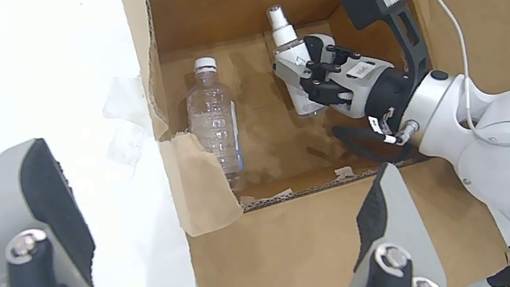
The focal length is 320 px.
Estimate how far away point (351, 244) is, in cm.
28.3
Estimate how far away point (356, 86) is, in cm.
32.2
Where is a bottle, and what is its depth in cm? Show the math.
Pixel: (211, 112)
Edge pixels: (190, 127), (236, 121)
Span in the image = √((236 - 190)² + (127 - 121)²) = 46 px
True span ≈ 6.1 cm
Depth = focal length · true span / span in the image = 320 · 6.1 / 46 = 42.4 cm
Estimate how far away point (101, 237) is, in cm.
43.7
